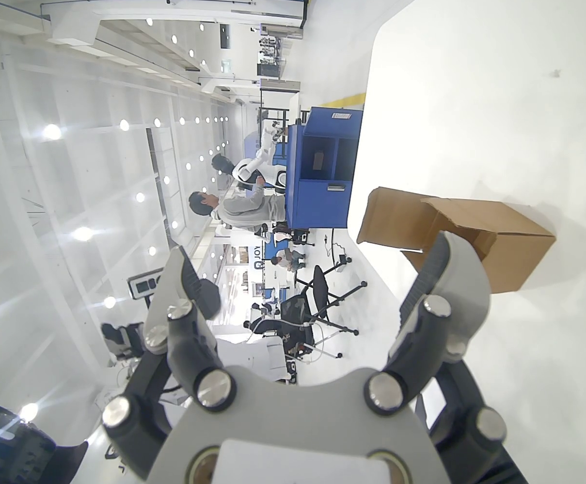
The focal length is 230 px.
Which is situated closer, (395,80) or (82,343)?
(395,80)

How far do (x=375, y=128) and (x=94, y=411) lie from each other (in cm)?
532.4

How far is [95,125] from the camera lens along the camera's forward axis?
150.92 inches

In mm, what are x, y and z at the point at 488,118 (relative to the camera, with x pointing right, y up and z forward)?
(257, 161, 281)

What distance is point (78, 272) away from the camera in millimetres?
3543

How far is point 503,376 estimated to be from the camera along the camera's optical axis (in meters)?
0.269

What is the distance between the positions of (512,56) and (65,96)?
531.8 cm

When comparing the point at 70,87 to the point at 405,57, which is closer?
the point at 405,57

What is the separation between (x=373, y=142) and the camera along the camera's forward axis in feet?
1.958

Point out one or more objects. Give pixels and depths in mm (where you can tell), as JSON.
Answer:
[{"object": "carton", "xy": [493, 239]}, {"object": "tabletop", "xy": [462, 85], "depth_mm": 316}]

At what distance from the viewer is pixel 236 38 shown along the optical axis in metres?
5.306

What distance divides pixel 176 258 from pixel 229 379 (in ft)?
0.214

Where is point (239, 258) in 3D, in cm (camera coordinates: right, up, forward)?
(-121.5, -40.7, 573.1)

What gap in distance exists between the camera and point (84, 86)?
141.41 inches

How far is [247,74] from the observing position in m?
5.739

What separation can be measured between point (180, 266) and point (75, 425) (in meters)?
5.161

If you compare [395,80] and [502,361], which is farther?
[395,80]

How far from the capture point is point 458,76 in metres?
0.322
